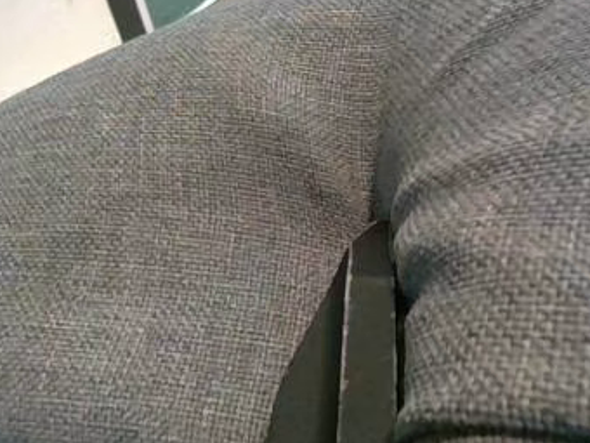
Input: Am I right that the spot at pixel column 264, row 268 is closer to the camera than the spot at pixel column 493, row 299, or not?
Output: no
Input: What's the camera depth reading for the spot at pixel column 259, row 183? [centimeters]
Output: around 11.3 cm
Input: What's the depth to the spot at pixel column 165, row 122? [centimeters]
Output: around 11.7 cm
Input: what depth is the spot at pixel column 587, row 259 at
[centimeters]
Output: around 6.2 cm
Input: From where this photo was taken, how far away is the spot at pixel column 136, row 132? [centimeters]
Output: around 11.7 cm
